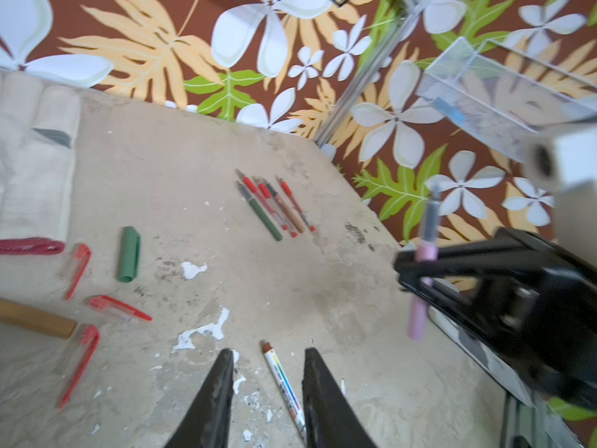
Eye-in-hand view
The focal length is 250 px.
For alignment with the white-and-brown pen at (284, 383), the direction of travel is right.
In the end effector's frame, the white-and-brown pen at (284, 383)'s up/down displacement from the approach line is 6 in down.
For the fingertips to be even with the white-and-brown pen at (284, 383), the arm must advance 4 in.
